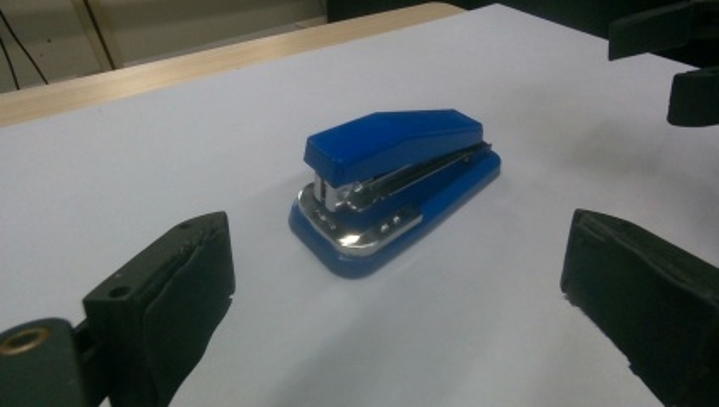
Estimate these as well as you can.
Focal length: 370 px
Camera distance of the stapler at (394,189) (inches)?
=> Approximately 7.2 in
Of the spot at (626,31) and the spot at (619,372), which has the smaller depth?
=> The spot at (619,372)
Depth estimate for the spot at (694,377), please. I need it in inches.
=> Approximately 2.4 in
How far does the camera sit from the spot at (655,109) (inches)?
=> Approximately 12.5 in
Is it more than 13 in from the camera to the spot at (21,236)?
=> Nope
